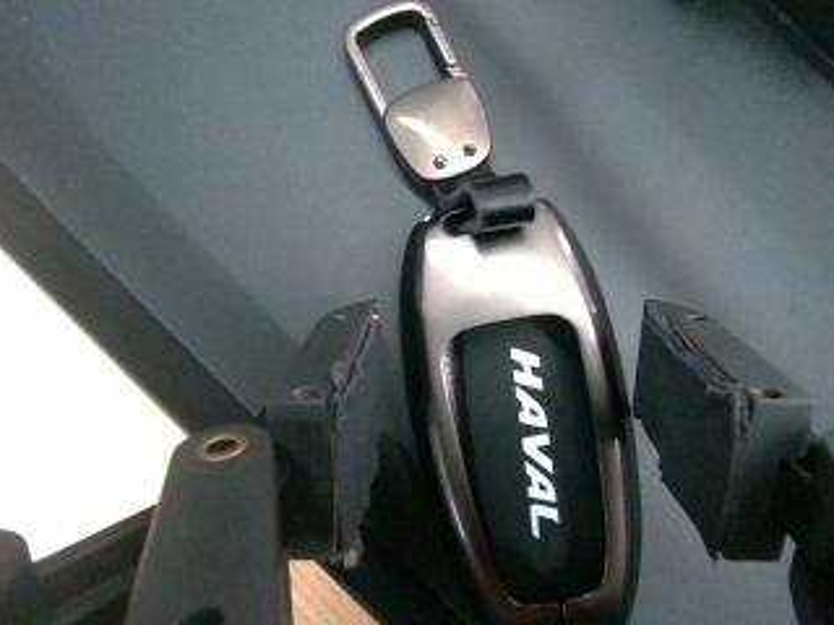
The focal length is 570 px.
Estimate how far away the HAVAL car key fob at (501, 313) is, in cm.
9.0
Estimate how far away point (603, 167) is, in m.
0.127
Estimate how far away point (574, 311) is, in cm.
8.8
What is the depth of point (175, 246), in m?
0.121
